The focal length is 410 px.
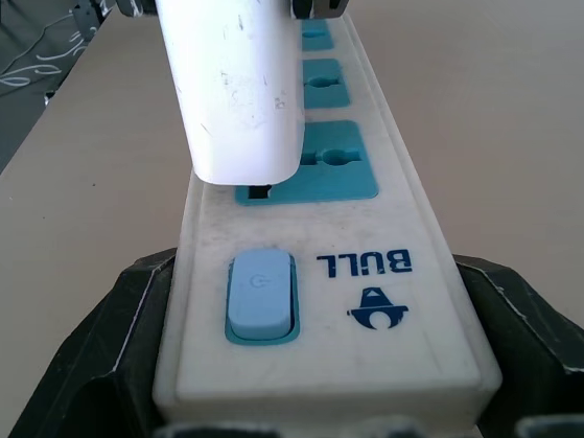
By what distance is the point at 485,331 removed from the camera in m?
0.07

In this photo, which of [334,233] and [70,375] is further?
[334,233]

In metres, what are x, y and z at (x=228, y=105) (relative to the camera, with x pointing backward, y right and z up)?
(-0.076, -0.012, 0.021)

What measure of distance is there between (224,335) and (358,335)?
0.076ft

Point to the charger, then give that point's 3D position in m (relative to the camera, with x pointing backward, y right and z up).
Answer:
(233, 77), at (-0.072, -0.010, 0.025)

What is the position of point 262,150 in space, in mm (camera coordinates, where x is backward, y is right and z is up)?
(-84, -6, 14)

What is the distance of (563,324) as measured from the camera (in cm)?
6.5

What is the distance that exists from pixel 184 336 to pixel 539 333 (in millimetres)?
56

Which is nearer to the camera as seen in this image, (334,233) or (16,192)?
(334,233)

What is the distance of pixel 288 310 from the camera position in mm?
71

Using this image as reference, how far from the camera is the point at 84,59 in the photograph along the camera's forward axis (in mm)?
277

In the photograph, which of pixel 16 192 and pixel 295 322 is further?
pixel 16 192

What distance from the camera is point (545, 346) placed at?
0.06 metres

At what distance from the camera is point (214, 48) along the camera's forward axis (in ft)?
0.23

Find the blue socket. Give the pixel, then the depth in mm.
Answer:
(332,166), 103 mm

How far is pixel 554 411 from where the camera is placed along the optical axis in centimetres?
6.0

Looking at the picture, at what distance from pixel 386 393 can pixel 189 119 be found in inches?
2.39

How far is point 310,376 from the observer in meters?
0.07
